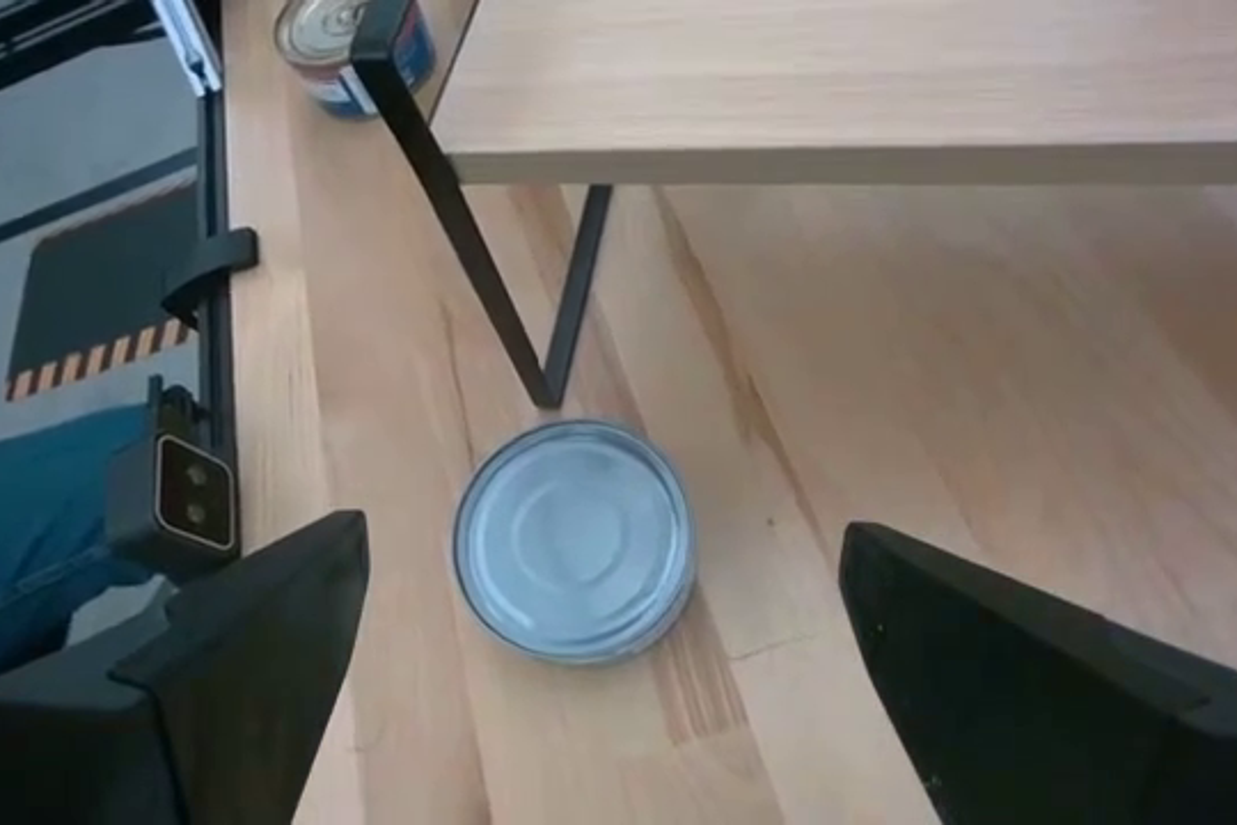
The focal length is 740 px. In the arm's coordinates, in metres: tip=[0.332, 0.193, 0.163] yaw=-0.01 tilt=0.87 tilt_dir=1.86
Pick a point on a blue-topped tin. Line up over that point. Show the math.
Blue-topped tin: at (573, 544)
Going straight down, the gripper lands at: (736, 682)
Offset right in the image ≈ -0.046 m
Offset up in the image ≈ 0.044 m
Image right, in the arm's axes = (cos(yaw), sin(yaw)) = (cos(-0.01), sin(-0.01)) = (1.000, -0.010)
Image up, in the arm's axes = (-sin(yaw), cos(yaw)) = (0.010, 1.000)
Move = offset right × image right + offset up × image up = -0.046 × (1.000, -0.010) + 0.044 × (0.010, 1.000) = (-0.046, 0.044) m
Target = tip + move = (0.332, 0.193) + (-0.046, 0.044) = (0.286, 0.237) m
Distance to move = √((-0.046)² + 0.044²) = 0.064 m
Already lined up (within 0.02 m)? 0.064 ≥ 0.02, so no
